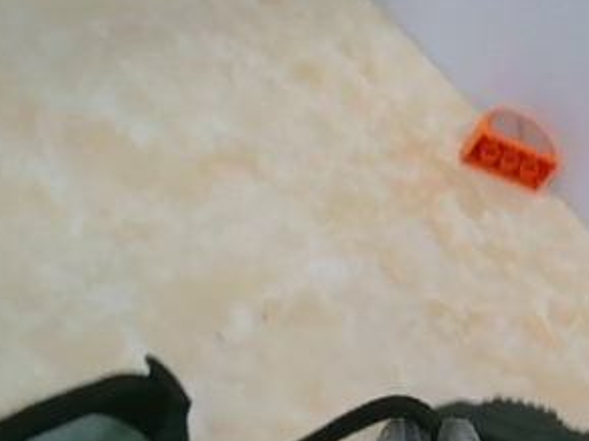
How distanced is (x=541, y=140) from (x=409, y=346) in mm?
212

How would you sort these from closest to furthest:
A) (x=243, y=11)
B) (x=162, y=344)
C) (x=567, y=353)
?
(x=162, y=344)
(x=567, y=353)
(x=243, y=11)

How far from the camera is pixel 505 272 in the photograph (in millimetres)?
562

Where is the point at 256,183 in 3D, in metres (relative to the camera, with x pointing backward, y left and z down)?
(-0.531, 0.020, -0.021)

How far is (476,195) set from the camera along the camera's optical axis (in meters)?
0.601

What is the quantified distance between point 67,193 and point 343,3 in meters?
0.293

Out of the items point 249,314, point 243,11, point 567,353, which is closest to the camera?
point 249,314

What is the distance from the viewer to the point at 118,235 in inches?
18.59

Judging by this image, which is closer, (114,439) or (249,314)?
(114,439)

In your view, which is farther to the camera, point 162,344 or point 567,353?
point 567,353

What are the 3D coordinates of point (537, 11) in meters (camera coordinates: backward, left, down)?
(-0.603, -0.168, -0.144)

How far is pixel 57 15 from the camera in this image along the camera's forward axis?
0.558m

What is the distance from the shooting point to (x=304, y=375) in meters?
0.458

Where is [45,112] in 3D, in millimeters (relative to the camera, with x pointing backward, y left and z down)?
(-507, 129, -56)

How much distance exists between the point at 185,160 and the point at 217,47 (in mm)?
106

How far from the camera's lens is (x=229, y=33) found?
23.93 inches

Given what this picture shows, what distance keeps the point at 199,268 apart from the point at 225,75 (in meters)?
0.154

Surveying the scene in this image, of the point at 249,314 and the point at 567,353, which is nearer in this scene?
the point at 249,314

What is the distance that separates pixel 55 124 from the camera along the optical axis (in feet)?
1.655

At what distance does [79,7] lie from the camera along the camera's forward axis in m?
0.569

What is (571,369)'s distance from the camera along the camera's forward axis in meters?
0.530

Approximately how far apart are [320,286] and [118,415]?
0.212 metres

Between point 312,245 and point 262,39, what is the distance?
172 mm
